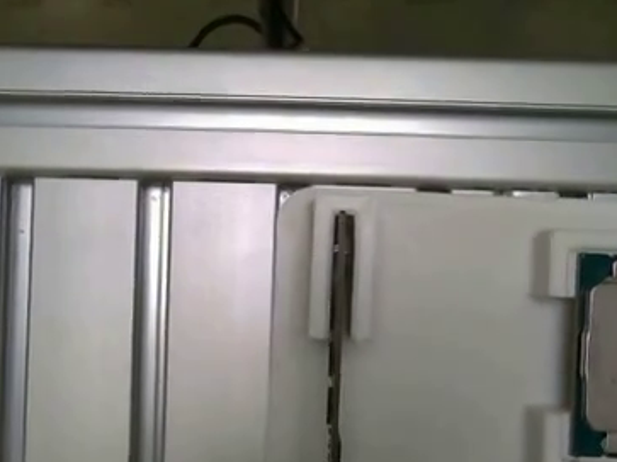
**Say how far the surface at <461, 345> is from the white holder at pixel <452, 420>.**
Somewhere around 2.0 cm.

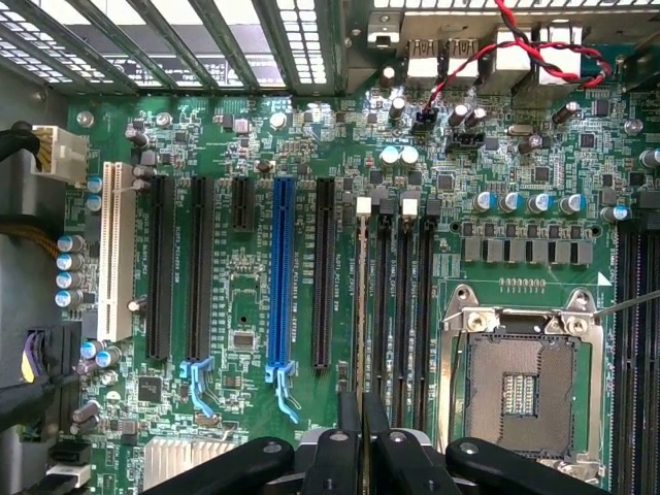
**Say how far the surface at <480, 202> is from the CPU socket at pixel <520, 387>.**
Somewhere around 9.1 cm.

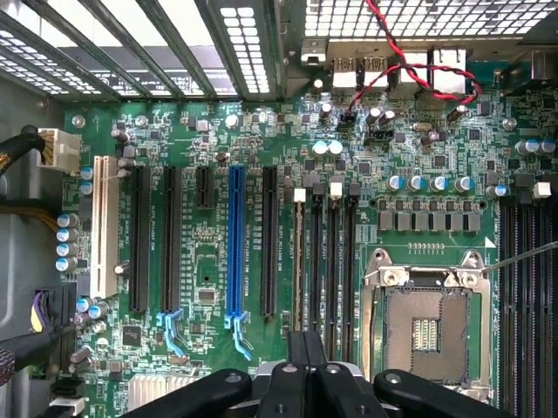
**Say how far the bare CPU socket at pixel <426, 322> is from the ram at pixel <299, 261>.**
Somewhere around 8.7 cm.

